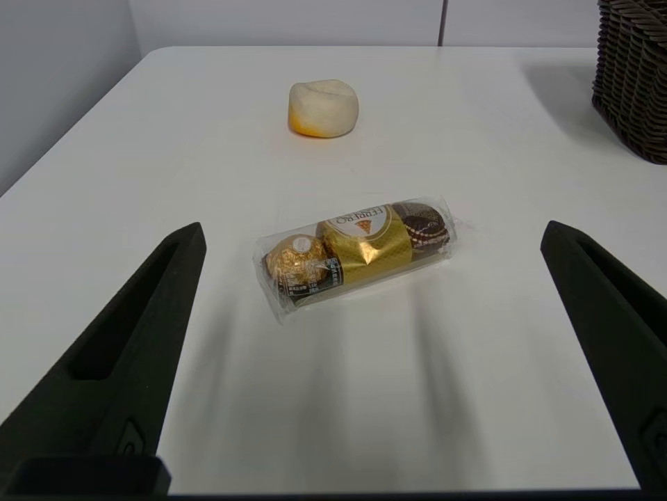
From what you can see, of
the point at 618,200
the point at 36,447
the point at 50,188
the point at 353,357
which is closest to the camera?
the point at 36,447

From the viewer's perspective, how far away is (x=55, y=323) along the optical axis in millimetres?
246

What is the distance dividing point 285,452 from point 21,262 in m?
0.216

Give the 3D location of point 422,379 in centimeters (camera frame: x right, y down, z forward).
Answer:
(4.3, 6.2, 21.2)

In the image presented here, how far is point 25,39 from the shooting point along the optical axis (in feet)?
1.305

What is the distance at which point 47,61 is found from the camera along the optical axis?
429 mm

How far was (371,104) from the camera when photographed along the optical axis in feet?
1.506

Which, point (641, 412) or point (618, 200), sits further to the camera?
point (618, 200)

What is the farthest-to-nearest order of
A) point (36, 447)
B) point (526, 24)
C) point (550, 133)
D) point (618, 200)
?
point (526, 24) > point (550, 133) > point (618, 200) > point (36, 447)

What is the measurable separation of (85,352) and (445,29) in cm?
62.8

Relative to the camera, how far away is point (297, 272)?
24.1 centimetres

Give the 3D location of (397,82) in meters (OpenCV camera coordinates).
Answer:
(0.072, -0.188, 0.501)

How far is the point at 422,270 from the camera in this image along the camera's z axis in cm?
26.9

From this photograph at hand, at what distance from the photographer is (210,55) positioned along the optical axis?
23.02 inches

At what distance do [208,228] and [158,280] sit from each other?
0.703 feet

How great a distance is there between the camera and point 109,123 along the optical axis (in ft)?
1.431

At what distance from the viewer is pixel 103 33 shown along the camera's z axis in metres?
0.528

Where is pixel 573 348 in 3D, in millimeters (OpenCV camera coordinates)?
(122, 50, 222)

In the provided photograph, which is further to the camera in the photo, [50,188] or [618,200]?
[50,188]

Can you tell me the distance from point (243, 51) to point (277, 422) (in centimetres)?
52.6

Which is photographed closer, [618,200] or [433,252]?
[433,252]

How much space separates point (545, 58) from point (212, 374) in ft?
1.823

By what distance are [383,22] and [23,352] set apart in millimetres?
550
